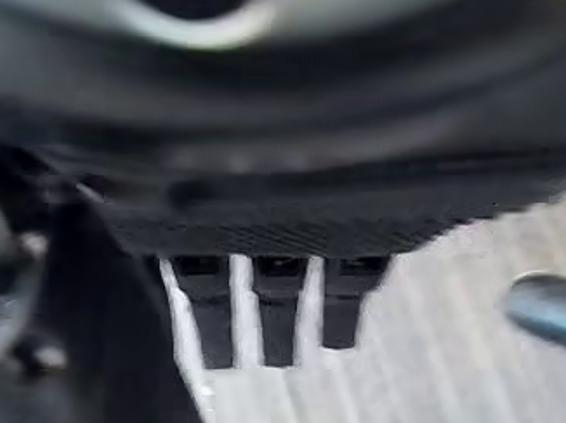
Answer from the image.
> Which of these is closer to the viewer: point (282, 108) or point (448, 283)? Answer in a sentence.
Of point (282, 108) and point (448, 283), nearest the camera position is point (282, 108).
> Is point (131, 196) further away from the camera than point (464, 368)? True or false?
false
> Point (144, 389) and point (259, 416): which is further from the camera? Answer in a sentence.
Out of point (144, 389) and point (259, 416), the one further from the camera is point (259, 416).
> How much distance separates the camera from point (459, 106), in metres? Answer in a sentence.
Point (459, 106) is at a depth of 0.050 m.
